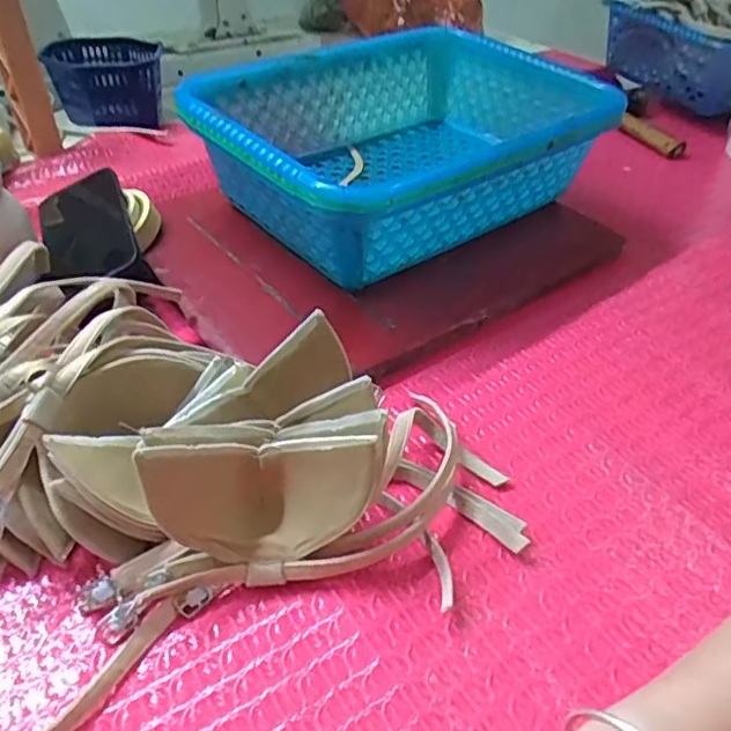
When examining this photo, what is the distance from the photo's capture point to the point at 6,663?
1.061 ft

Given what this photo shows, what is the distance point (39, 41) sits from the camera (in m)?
0.77

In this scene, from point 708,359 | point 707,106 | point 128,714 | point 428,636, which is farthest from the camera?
point 707,106

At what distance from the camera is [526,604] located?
354mm

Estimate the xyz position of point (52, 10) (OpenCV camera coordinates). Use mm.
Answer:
(-367, -415, 755)

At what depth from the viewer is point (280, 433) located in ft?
1.18

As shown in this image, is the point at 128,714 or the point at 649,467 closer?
the point at 128,714

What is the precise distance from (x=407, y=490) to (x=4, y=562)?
0.766ft

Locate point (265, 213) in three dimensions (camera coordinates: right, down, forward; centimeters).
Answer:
(-8.8, -13.4, 56.8)

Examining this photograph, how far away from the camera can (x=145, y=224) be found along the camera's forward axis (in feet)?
1.90

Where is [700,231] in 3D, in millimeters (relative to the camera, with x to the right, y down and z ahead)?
(344, -137, 661)

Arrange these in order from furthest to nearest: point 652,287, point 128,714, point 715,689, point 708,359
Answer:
point 652,287, point 708,359, point 128,714, point 715,689

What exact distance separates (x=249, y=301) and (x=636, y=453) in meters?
0.32

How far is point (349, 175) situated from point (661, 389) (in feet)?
1.22

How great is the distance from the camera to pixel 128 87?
701mm

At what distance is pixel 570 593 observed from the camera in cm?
35.9

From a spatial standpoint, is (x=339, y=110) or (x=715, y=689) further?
(x=339, y=110)

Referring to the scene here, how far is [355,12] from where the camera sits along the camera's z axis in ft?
3.71

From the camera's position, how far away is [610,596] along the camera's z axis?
357 millimetres

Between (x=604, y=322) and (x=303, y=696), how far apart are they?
387 millimetres

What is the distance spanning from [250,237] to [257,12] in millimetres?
831

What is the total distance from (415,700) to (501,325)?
0.32 meters

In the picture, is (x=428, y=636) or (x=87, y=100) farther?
(x=87, y=100)
